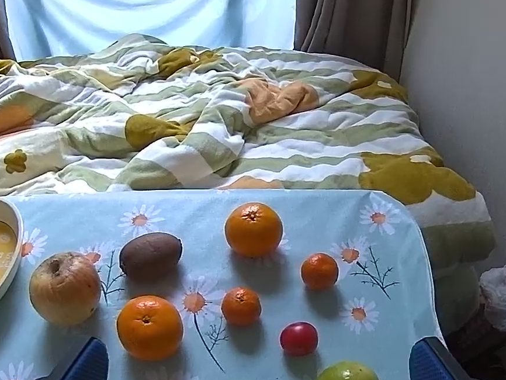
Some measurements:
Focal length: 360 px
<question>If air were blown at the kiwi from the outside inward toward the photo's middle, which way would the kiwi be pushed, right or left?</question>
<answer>right</answer>
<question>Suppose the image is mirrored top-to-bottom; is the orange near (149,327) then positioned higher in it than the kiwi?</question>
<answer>yes</answer>
